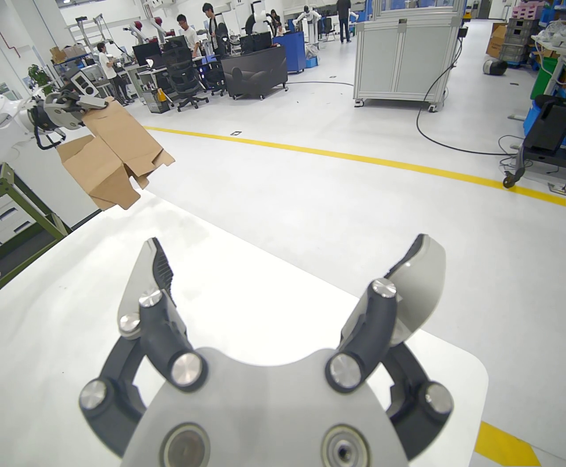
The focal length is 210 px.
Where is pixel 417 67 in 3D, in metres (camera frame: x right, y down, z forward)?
(1.329, -1.447, 1.875)

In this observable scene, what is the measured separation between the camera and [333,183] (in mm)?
1609

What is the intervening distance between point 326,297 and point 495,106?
3371 millimetres

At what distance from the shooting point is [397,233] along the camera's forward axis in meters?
1.19

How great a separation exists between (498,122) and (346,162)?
172.8 centimetres

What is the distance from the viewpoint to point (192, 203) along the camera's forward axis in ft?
5.53

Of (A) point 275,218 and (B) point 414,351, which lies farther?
(A) point 275,218

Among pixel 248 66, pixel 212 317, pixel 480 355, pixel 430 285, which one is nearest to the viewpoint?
pixel 430 285

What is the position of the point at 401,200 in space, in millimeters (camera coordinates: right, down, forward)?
(823, -138, 1370)

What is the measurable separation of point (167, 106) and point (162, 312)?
14.261 ft

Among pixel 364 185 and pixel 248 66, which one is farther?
pixel 248 66

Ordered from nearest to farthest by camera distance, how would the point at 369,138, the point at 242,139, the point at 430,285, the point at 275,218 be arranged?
1. the point at 430,285
2. the point at 275,218
3. the point at 369,138
4. the point at 242,139

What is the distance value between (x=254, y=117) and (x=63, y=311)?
286.8cm

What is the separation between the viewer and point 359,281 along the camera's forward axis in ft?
3.35

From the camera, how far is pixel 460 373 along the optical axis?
0.855 ft

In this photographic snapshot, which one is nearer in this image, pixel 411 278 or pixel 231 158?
pixel 411 278

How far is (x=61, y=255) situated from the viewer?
0.56 metres

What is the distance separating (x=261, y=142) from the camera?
2278 millimetres

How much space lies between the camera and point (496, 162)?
1.49 m

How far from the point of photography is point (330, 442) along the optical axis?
4.6 centimetres

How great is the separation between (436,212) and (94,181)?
5.179ft

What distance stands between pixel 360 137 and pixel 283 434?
7.708ft

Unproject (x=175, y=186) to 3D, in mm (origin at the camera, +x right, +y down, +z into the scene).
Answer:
(-928, -315, 1918)
